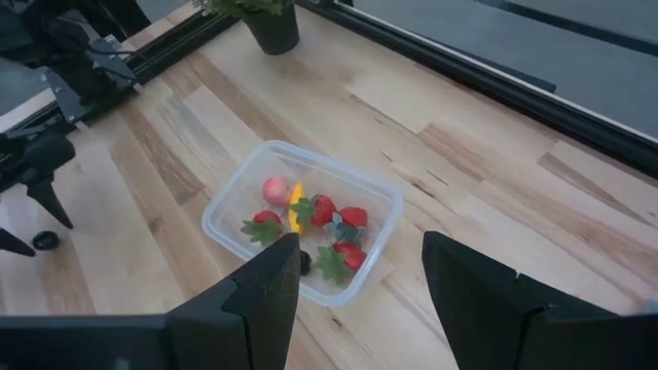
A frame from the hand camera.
Going straight to the red strawberry located at (x=353, y=214) from the dark berry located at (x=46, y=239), does the wrist move toward the image's left or right side? -> right
Would pushing the dark berry toward the pink fruit located at (x=275, y=186) send it rightward in this image? -> yes
